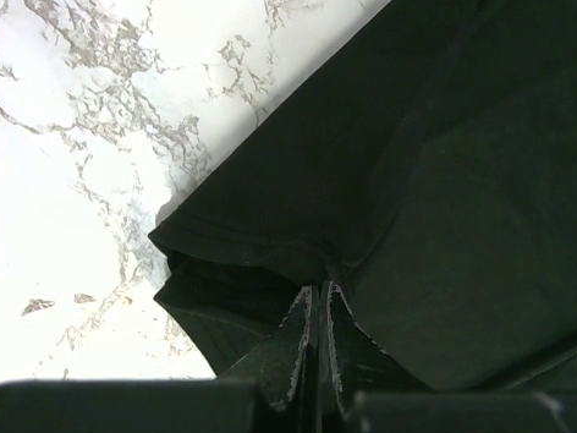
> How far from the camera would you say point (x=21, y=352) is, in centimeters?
22.8 centimeters.
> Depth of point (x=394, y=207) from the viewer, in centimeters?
22.0 centimeters.
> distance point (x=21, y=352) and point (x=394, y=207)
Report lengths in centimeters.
18.6 centimeters.
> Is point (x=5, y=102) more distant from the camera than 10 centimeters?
Yep.
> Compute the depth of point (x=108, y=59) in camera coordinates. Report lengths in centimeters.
19.4 centimeters.
